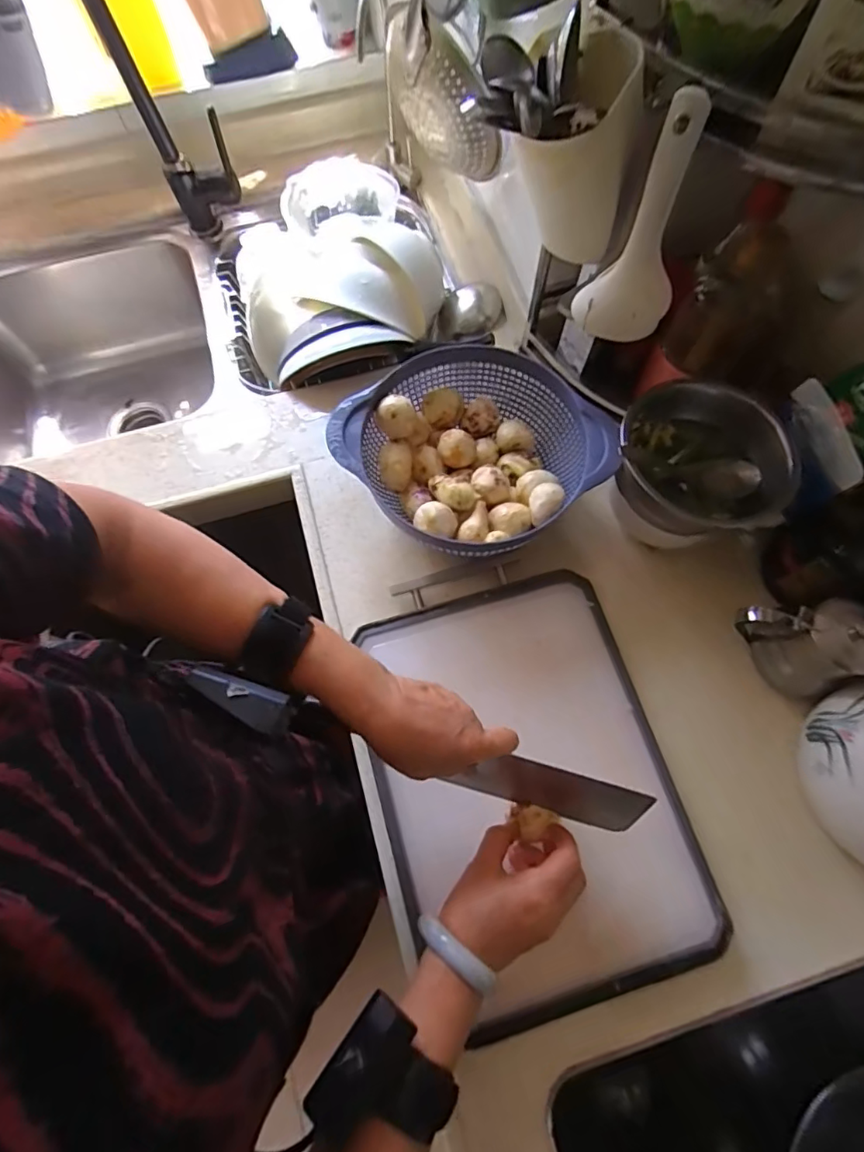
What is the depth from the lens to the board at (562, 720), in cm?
50.3
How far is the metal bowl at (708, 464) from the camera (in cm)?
53.1
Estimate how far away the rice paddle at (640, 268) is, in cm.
40.4
